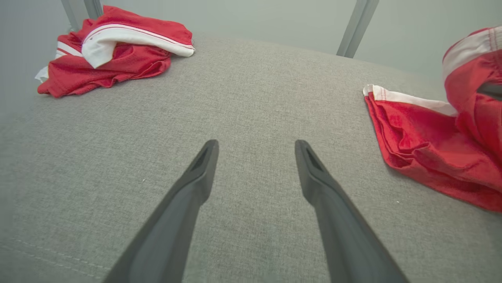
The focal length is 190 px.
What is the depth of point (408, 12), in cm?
60.6
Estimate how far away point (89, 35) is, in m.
0.235
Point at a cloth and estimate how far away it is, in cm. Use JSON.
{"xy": [120, 47], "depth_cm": 24.3}
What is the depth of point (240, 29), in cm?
72.7
